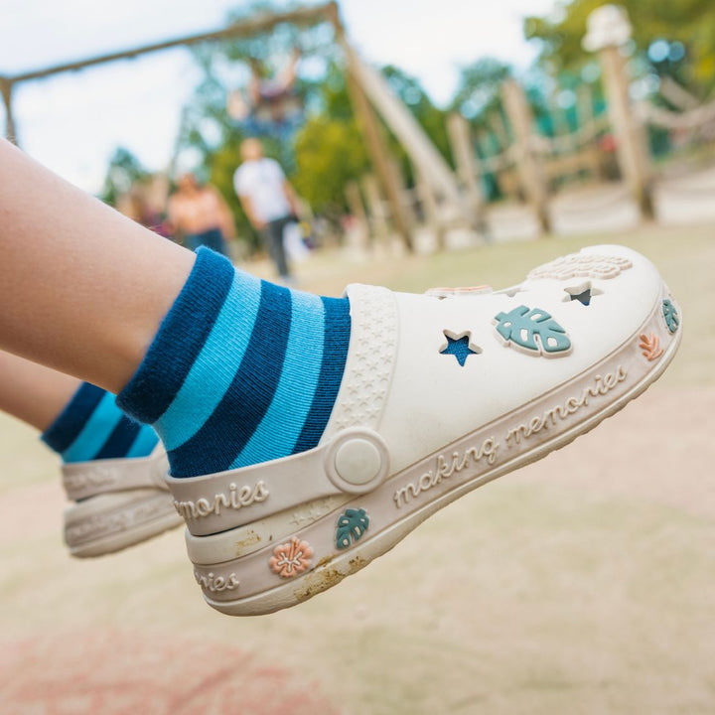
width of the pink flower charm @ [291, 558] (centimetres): 1.5
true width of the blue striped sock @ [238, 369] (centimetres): 6.6
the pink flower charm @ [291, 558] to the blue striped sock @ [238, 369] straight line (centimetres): 6.5
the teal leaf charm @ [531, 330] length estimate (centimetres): 2.9
